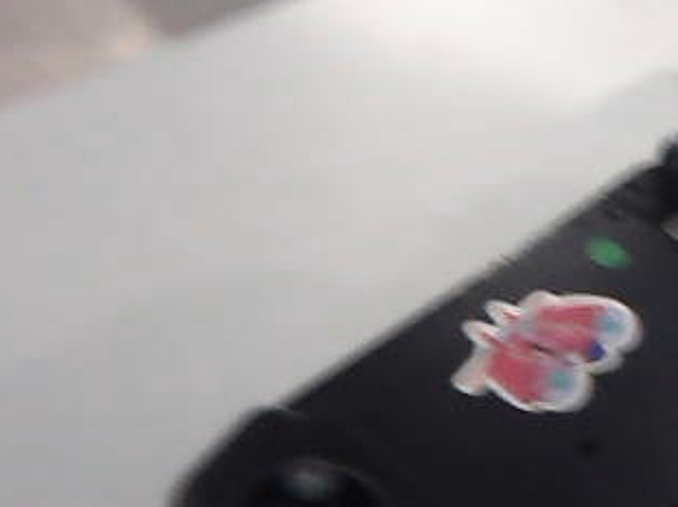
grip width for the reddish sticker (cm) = 4
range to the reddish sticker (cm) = 24
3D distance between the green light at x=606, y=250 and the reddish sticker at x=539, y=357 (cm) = 4
